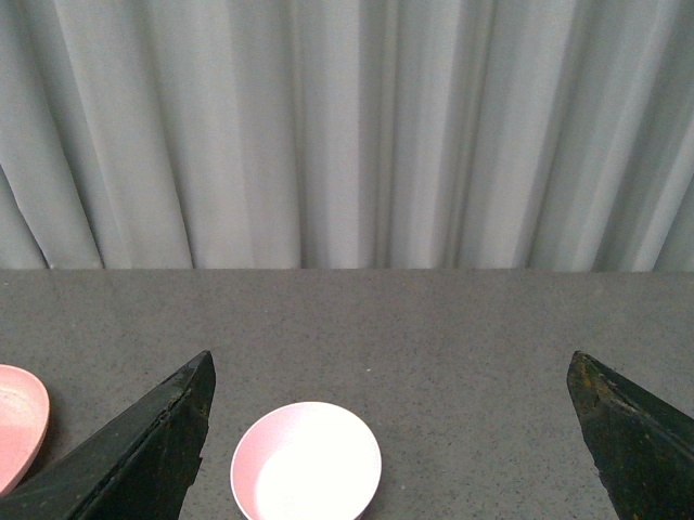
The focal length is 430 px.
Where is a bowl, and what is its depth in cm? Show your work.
Pixel: (305, 460)
Opposite edges: (232, 460), (382, 460)
Size in the image = 382 - 232 = 150 px
Physical size ≈ 12.7 cm
Distance = focal length × physical size / size in the image = 430 × 12.7 / 150 = 36.4 cm
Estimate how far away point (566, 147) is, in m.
0.645
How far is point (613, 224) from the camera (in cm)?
70.5
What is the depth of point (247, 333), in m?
0.558
